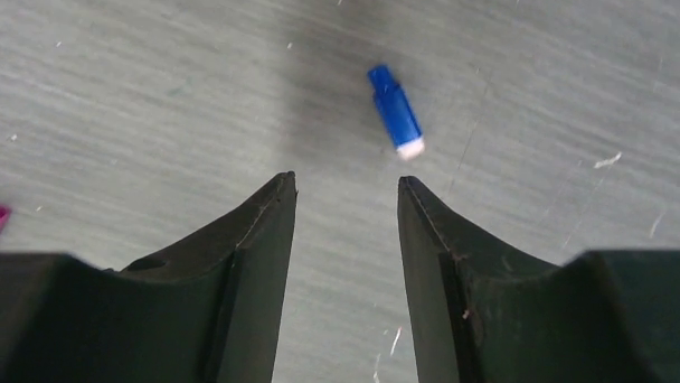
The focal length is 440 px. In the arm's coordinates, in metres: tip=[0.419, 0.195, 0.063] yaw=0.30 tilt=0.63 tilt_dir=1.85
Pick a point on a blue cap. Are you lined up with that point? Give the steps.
Blue cap: at (394, 108)
Going straight down, the gripper lands at: (345, 144)
Error right in the picture ≈ 0.020 m
Error up in the picture ≈ 0.018 m
Picture right, in the arm's axes = (cos(yaw), sin(yaw)) = (cos(0.30), sin(0.30)) = (0.955, 0.296)
Picture up, in the arm's axes = (-sin(yaw), cos(yaw)) = (-0.296, 0.955)
Move = error right × picture right + error up × picture up = 0.020 × (0.955, 0.296) + 0.018 × (-0.296, 0.955) = (0.014, 0.023) m
Target = tip + move = (0.419, 0.195) + (0.014, 0.023) = (0.433, 0.218) m
Distance to move = √(0.014² + 0.023²) = 0.027 m
Lined up (within 0.02 m)? 0.027 ≥ 0.02, so no
